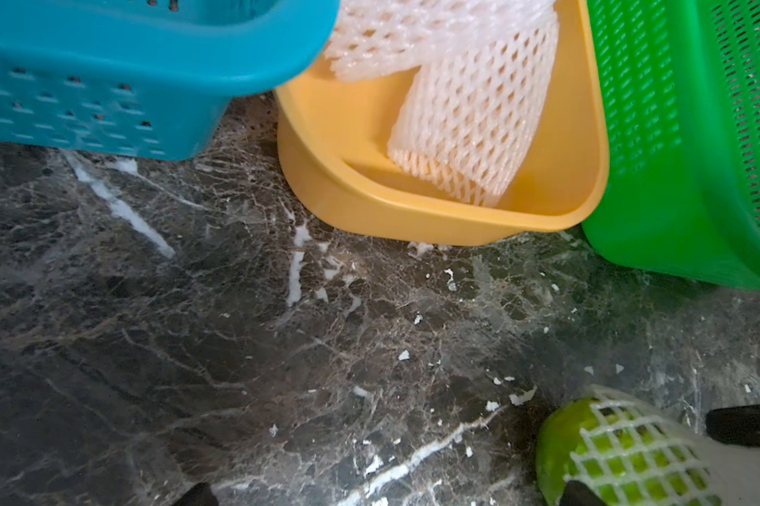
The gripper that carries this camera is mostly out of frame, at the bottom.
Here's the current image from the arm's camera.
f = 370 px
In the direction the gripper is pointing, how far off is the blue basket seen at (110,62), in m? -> Still 0.016 m.
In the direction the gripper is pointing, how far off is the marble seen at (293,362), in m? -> Still 0.077 m.
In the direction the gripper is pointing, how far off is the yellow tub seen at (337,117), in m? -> Still 0.156 m.
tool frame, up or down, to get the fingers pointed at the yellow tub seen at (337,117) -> For pointing at the yellow tub seen at (337,117), the required vertical shift in the gripper's own frame is up.
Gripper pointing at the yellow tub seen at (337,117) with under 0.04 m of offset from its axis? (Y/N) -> N
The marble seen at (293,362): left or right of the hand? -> Looks like left.
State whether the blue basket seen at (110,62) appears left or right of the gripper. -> Looks like left.
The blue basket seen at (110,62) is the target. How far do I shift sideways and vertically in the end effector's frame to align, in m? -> Move 0.050 m to the left and 0.093 m up.
